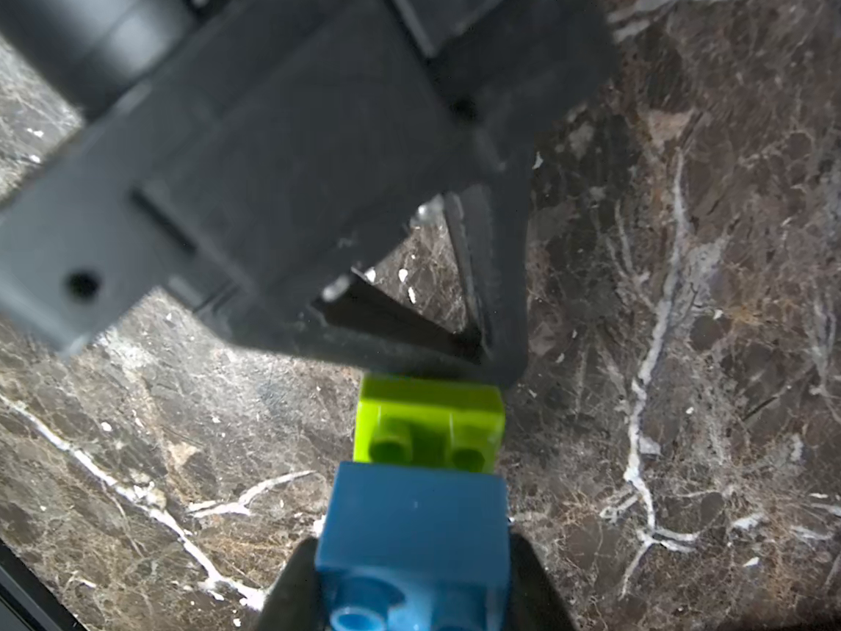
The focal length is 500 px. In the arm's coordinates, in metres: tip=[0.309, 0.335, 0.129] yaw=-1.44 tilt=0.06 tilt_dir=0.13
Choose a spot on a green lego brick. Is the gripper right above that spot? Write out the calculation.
Green lego brick: at (432, 424)
Where the gripper would land: (407, 561)
Offset right in the image ~ 0.005 m
Offset up in the image ~ 0.015 m
Image right, in the arm's axes = (cos(yaw), sin(yaw)) = (cos(-1.44), sin(-1.44)) = (0.130, -0.991)
Image up, in the arm's axes = (-sin(yaw), cos(yaw)) = (0.991, 0.130)
Move = offset right * image right + offset up * image up = 0.005 * (0.130, -0.991) + 0.015 * (0.991, 0.130) = (0.016, -0.003) m
Goal = tip + move = (0.309, 0.335) + (0.016, -0.003) = (0.325, 0.332) m
Distance to move = sqrt(0.016**2 + (-0.003)**2) = 0.016 m
Lined up (within 0.02 m)? 0.016 < 0.02, so yes
